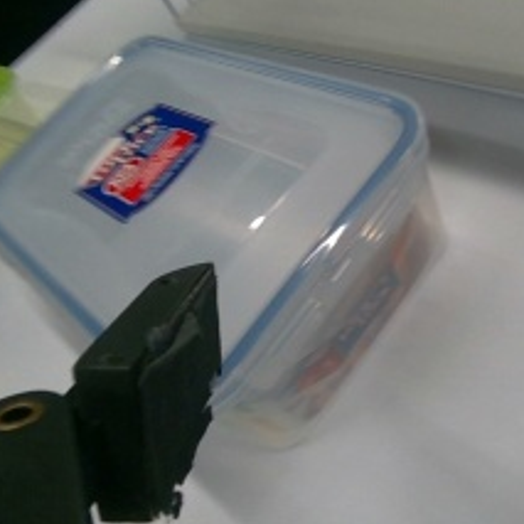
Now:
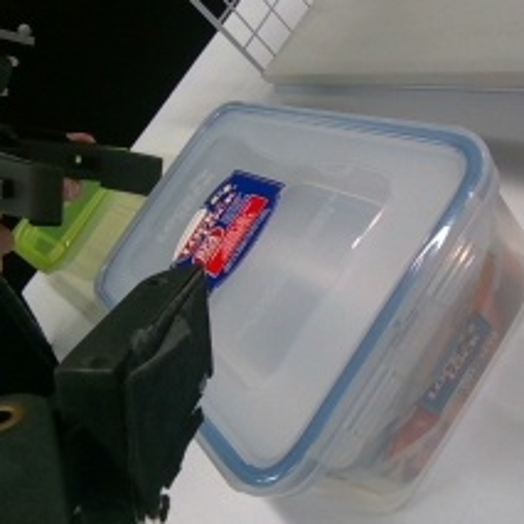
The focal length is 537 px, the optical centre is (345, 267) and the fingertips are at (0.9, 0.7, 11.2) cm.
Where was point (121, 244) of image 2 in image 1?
[10, 165]
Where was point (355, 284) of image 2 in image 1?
[288, 222]
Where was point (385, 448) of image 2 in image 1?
[295, 382]
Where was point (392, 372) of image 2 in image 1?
[318, 306]
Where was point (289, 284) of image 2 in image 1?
[216, 218]
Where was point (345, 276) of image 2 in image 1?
[277, 215]
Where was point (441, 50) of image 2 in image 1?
[367, 30]
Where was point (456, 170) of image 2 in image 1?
[392, 132]
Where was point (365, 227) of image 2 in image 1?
[298, 173]
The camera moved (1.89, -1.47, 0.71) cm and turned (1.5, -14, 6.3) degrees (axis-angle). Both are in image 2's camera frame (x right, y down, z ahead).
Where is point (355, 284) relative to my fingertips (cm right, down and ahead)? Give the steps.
Same point in image 1: (288, 222)
Lens distortion: small
With the camera's turn undone = (288, 222) rotated by (-1.5, 14, -6.3) degrees = (416, 235)
Disparity in x = 416 − 355 = 61 px
Pixels from centre = 416 − 345 = 71 px
Depth = (focal length × move right − pixels from centre × move ahead) ÷ disparity = (537 × 1.89 − 71 × 0.71) ÷ 61 = (1014.93 − 50.41) ÷ 61 = 964.52 ÷ 61 = 15.8 cm
Right of the camera = (x − centre x) × depth ÷ focal length = (355 − 345) × 15.8 ÷ 537 = 0.3 cm
Down from the camera = (y − centre y) × depth ÷ focal length = (284 − 267) × 15.8 ÷ 537 = 0.5 cm
Offset = (right, down, depth) − fingertips = (0.3, 0.5, 15.8) − (0.9, 0.7, 11.2) = (-0.6, -0.2, 4.6) cm
Between the fingers? no
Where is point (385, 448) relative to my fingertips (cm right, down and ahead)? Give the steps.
Same point in image 1: (295, 382)
Lens distortion: small
With the camera's turn undone = (295, 382) rotated by (-1.5, 14, -6.3) degrees = (441, 396)
Disparity in x = 441 − 385 = 56 px
Pixels from centre = 441 − 345 = 96 px
Depth = (focal length × move right − pixels from centre × move ahead) ÷ disparity = (537 × 1.89 − 96 × 0.71) ÷ 56 = (1014.93 − 68.16) ÷ 56 = 946.77 ÷ 56 = 16.9 cm
Right of the camera = (x − centre x) × depth ÷ focal length = (385 − 345) × 16.9 ÷ 537 = 1.3 cm
Down from the camera = (y − centre y) × depth ÷ focal length = (448 − 267) × 16.9 ÷ 537 = 5.7 cm
Offset = (right, down, depth) − fingertips = (1.3, 5.7, 16.9) − (0.9, 0.7, 11.2) = (0.4, 5.0, 5.7) cm
Between the fingers? no
